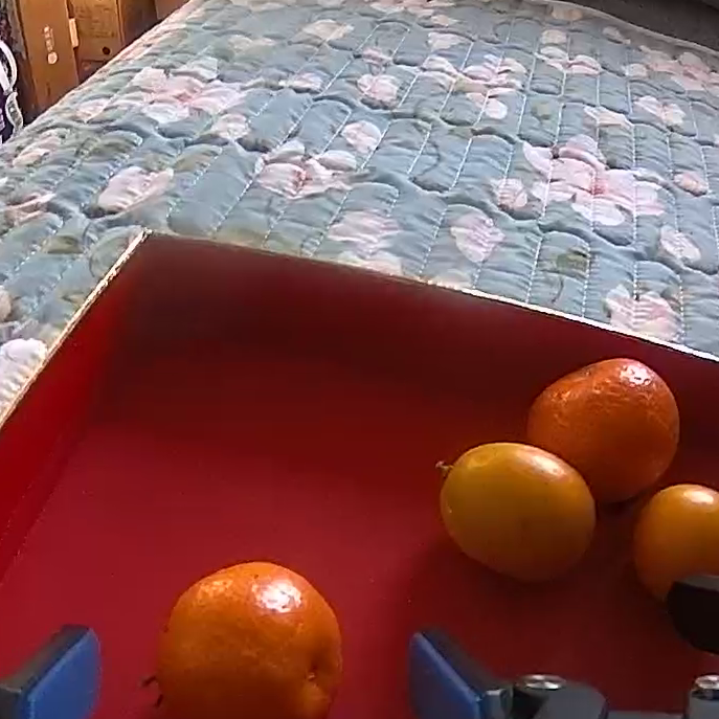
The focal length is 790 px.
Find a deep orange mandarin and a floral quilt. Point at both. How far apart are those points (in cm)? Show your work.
Deep orange mandarin: pixel (250, 659), depth ≈ 13.9 cm
Floral quilt: pixel (465, 118), depth ≈ 34.7 cm
Offset across the image ≈ 22.7 cm
Depth offset = 34.7 − 13.9 = 20.8 cm
Distance = √(offset across the image² + depth offset²) = √(22.7² + 20.8²) = 30.8 cm
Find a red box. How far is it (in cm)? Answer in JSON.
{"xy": [360, 307], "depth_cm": 22.1}
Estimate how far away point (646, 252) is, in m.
0.281
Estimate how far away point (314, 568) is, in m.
0.191
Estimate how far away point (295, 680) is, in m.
0.141
